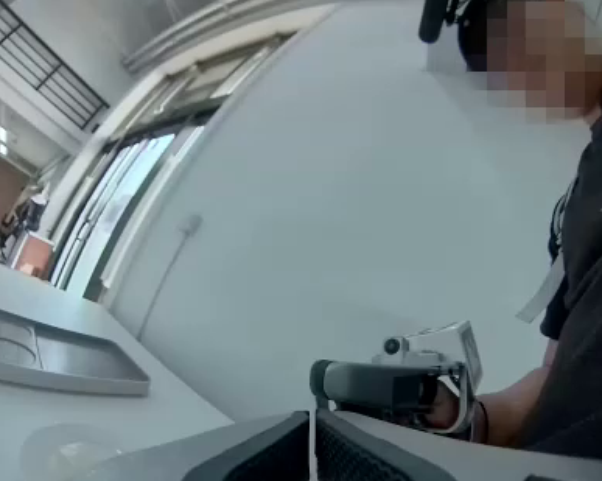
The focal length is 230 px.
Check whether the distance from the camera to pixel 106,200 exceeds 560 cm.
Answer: No
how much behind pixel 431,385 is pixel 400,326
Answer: 40.0 cm
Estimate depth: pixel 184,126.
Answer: 221.9 cm
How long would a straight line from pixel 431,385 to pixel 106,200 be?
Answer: 323.4 cm
